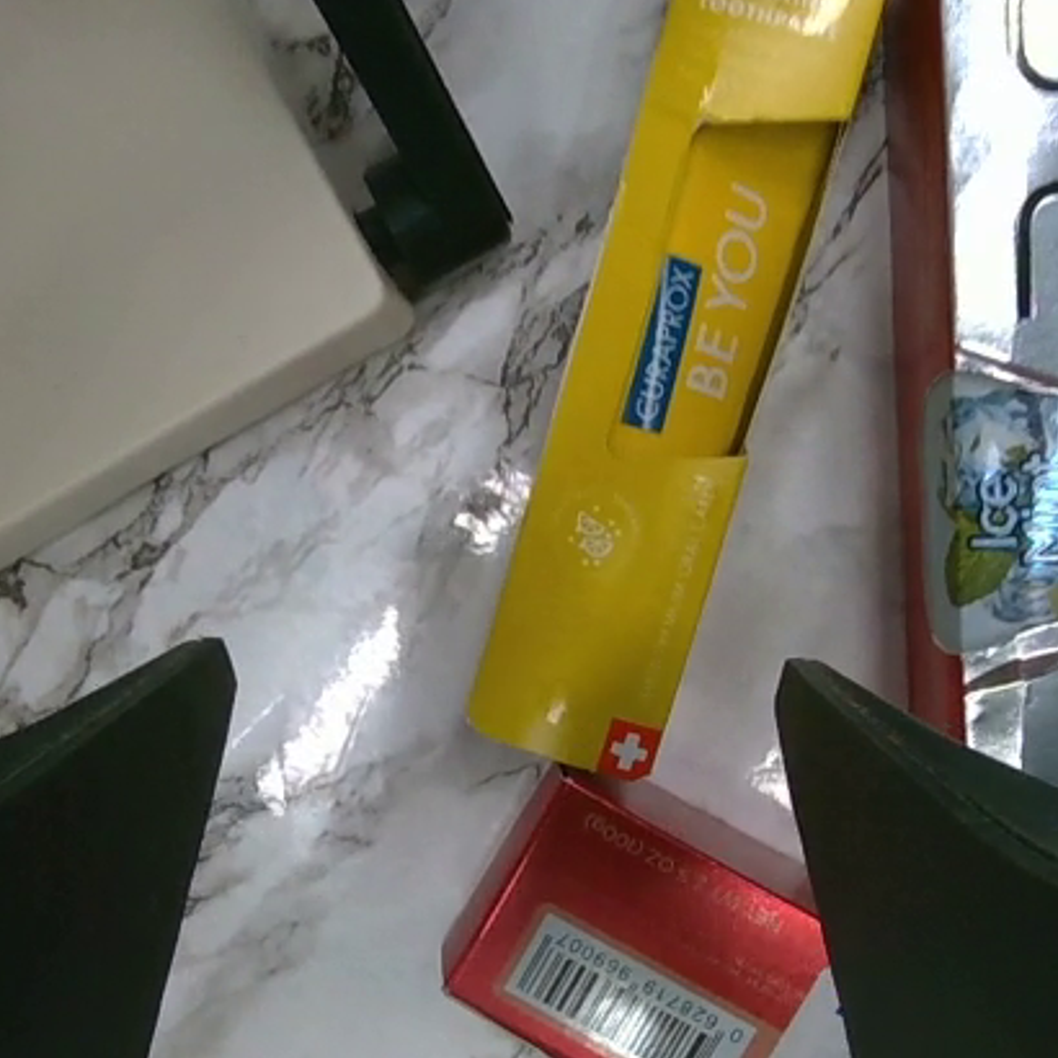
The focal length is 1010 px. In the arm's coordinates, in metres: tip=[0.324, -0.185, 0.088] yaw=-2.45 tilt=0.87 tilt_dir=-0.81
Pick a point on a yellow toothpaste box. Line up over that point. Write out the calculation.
Yellow toothpaste box: pixel (775, 11)
Going straight down, the gripper lands at: (519, 655)
Error right in the picture ≈ 0.045 m
Error up in the picture ≈ 0.113 m
Picture right, in the arm's axes = (cos(yaw), sin(yaw)) = (cos(-2.45), sin(-2.45)) = (-0.770, -0.638)
Picture up, in the arm's axes = (-sin(yaw), cos(yaw)) = (0.638, -0.770)
Move = error right × picture right + error up × picture up = 0.045 × (-0.770, -0.638) + 0.113 × (0.638, -0.770) = (0.037, -0.116) m
Target = tip + move = (0.324, -0.185) + (0.037, -0.116) = (0.361, -0.301) m
Length of the move = √(0.037² + (-0.116)²) = 0.122 m
Lined up before the move (within 0.02 m)? 0.122 ≥ 0.02, so no
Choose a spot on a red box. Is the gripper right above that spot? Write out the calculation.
Red box: pixel (630, 935)
Going straight down, the gripper lands at: (519, 655)
Error right in the picture ≈ 0.020 m
Error up in the picture ≈ -0.050 m
Picture right, in the arm's axes = (cos(yaw), sin(yaw)) = (cos(-2.45), sin(-2.45)) = (-0.770, -0.638)
Picture up, in the arm's axes = (-sin(yaw), cos(yaw)) = (0.638, -0.770)
Move = error right × picture right + error up × picture up = 0.020 × (-0.770, -0.638) + (-0.050) × (0.638, -0.770) = (-0.047, 0.026) m
Target = tip + move = (0.324, -0.185) + (-0.047, 0.026) = (0.277, -0.159) m
Length of the move = √((-0.047)² + 0.026²) = 0.054 m
Lined up (within 0.02 m)? 0.054 ≥ 0.02, so no
